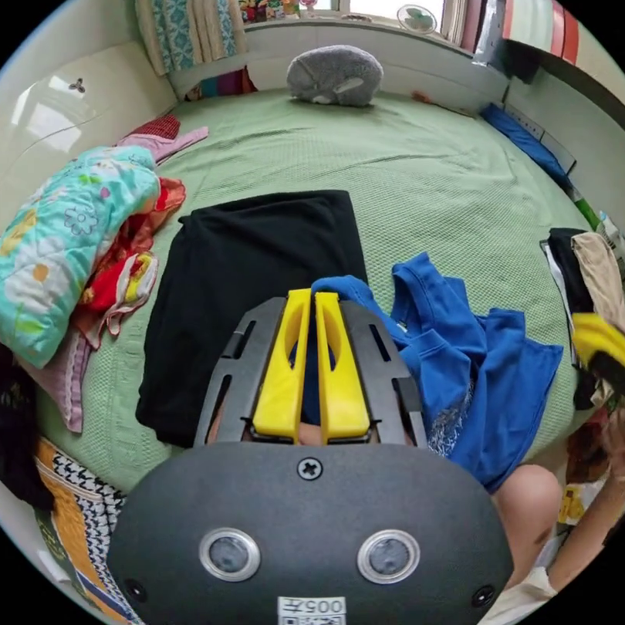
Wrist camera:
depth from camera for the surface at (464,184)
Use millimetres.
523
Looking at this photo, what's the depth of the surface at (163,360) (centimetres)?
23.2
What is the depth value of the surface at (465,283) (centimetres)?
39.2
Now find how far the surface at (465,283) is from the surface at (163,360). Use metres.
0.552
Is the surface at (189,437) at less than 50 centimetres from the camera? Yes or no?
yes
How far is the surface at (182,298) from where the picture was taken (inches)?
10.8
